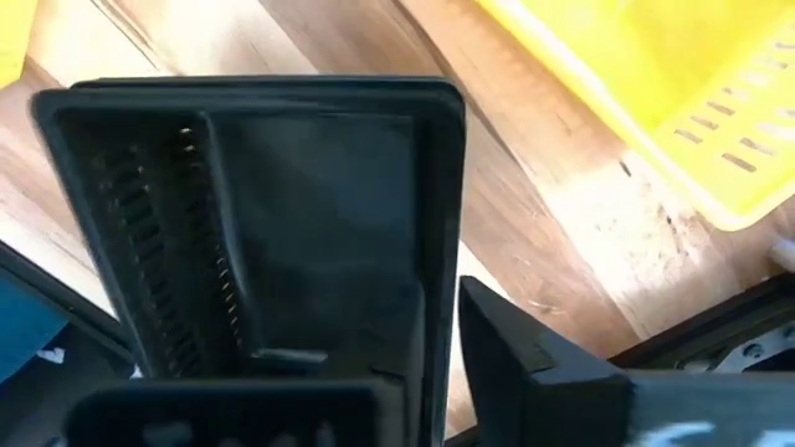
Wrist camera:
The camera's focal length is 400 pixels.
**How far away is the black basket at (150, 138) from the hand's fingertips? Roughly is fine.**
11 centimeters

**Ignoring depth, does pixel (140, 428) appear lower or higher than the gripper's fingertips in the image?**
lower

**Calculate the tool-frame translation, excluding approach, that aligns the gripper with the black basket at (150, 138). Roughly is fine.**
left 10 centimeters and up 4 centimeters

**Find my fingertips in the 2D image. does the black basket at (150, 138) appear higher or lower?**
higher

